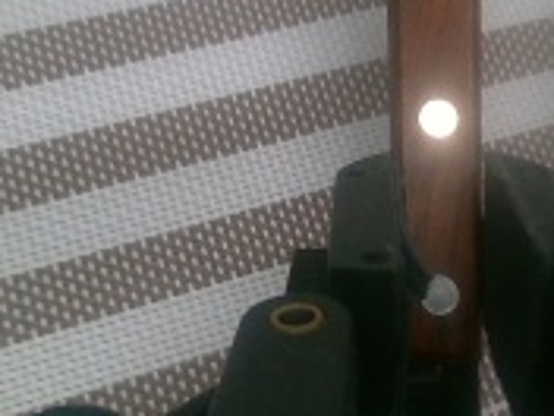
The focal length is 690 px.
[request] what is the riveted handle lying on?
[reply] a striped woven mat
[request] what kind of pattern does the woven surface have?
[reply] it has alternating white and brownish stripes.
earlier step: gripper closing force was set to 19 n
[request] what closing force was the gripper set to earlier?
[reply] 19 n
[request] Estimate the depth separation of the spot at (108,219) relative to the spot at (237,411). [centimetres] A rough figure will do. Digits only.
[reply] 7
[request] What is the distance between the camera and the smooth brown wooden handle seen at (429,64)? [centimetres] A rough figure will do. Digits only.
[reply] 10
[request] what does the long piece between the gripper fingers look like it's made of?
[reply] it looks like brown wood with shiny metal rivets.
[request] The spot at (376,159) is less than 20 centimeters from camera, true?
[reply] Yes
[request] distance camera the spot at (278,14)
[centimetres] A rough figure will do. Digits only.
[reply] 14
